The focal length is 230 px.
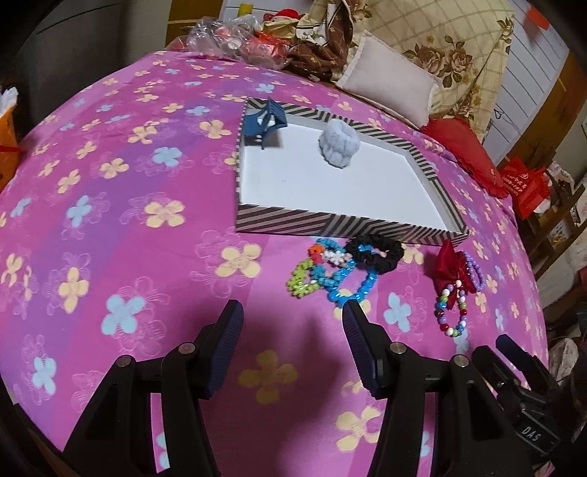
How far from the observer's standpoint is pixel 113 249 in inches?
5.99

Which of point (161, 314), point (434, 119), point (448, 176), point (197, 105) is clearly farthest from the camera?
point (434, 119)

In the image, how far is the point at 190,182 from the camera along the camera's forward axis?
21.4 cm

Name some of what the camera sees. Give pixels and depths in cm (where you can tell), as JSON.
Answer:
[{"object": "bedspread", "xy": [110, 205], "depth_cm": 17.1}, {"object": "blue bead bracelet", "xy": [352, 283]}]

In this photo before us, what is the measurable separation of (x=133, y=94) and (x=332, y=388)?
1.894 feet

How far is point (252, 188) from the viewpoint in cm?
22.8

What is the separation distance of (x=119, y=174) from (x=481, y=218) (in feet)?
2.257

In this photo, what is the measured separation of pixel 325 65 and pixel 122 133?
0.730m

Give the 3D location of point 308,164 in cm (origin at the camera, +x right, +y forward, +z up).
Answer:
(1.9, 27.8, 10.6)

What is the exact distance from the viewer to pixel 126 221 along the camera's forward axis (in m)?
0.169

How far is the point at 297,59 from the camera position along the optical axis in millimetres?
628

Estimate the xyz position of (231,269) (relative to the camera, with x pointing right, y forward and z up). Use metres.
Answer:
(-0.050, 0.177, -0.019)

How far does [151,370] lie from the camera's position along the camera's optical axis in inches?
2.46

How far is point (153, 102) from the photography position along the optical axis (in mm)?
289

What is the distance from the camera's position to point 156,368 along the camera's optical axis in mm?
63

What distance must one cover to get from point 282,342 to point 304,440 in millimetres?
81

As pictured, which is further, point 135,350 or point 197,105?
point 197,105

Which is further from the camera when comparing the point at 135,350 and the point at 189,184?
the point at 189,184
